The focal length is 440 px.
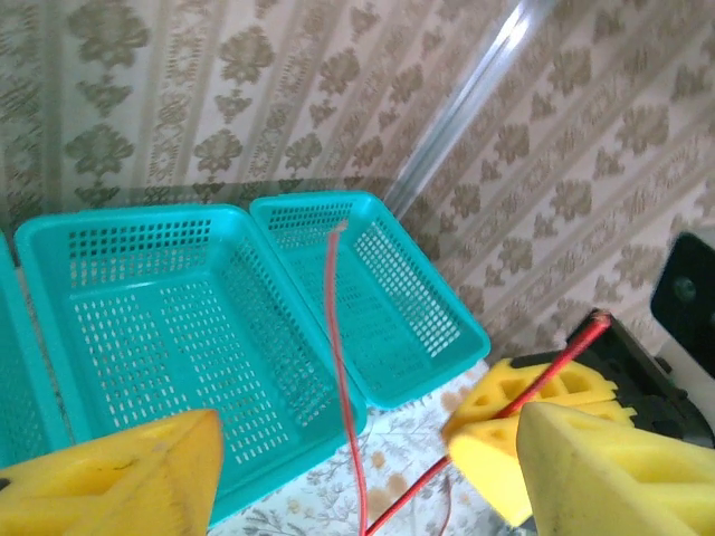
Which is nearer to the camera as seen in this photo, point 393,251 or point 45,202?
point 45,202

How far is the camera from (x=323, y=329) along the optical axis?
52.8 centimetres

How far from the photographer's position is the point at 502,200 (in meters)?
0.776

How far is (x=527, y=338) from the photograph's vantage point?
2.578 feet

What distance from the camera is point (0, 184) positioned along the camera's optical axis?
1.462ft

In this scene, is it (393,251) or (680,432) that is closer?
(680,432)

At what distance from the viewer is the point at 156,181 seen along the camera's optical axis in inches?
21.87

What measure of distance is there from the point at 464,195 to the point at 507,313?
0.235 meters

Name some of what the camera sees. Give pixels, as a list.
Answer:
- red cable strand (344,381)

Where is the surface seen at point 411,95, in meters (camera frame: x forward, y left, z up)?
(0.710, -0.082, 0.284)

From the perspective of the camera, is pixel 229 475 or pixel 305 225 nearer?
pixel 229 475

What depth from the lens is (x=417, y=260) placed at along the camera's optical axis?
0.730 metres

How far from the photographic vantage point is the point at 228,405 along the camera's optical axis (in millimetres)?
520

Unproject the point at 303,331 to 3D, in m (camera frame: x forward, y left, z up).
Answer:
(0.528, 0.070, -0.076)

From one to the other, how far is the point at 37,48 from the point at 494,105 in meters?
0.646

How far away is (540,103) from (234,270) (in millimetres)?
547

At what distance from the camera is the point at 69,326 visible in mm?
490

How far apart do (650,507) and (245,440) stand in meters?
0.508
